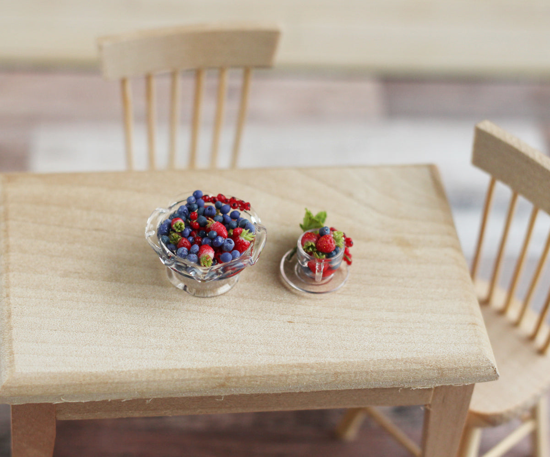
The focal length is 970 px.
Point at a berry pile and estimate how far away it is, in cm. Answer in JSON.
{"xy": [208, 230], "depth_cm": 20.6}
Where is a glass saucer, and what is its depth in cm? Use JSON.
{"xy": [307, 282], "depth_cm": 21.5}
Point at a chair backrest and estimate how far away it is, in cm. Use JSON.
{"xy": [178, 60], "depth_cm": 25.5}
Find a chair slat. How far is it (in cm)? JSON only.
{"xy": [502, 247], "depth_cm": 24.6}
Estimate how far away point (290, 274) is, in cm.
21.7
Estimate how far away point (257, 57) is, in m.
0.259
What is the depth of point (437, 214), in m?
0.233
